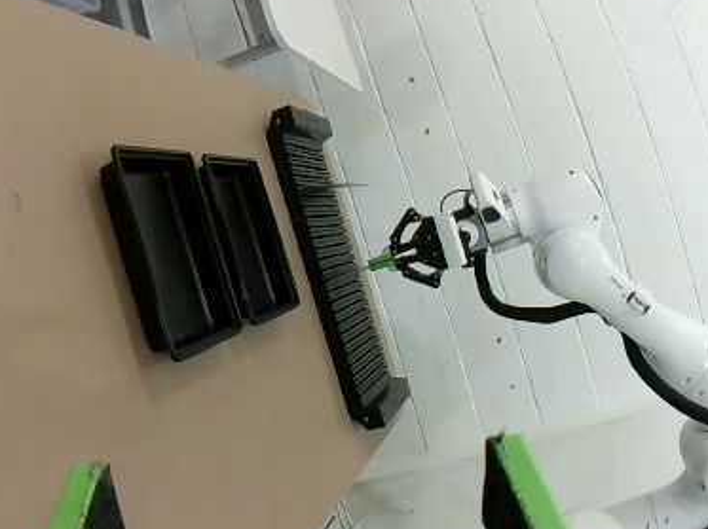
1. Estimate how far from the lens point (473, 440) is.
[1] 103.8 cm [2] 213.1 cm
[2]
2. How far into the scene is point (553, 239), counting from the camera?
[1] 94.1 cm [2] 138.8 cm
[1]
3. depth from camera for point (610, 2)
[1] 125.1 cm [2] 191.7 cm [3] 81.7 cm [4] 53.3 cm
[2]
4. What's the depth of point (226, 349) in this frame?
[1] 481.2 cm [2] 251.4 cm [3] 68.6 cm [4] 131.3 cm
[3]
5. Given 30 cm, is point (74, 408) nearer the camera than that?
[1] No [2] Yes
[1]
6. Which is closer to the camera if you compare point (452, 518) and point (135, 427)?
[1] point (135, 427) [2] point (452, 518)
[1]
